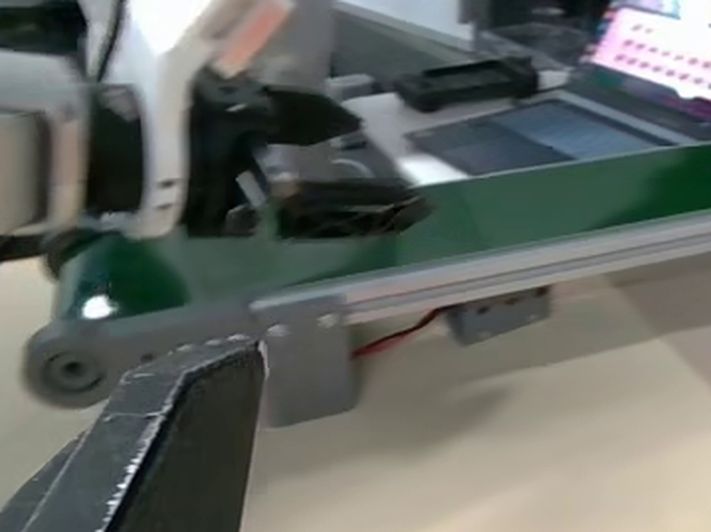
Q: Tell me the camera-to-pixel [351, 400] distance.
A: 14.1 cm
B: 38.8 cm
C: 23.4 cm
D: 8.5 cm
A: B
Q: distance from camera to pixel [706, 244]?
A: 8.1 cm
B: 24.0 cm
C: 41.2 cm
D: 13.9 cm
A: C
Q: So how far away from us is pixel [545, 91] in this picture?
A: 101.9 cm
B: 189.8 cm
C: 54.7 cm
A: A
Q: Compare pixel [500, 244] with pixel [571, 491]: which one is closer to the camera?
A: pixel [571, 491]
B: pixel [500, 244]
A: A
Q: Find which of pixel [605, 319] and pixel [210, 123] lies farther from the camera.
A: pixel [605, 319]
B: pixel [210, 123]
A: A
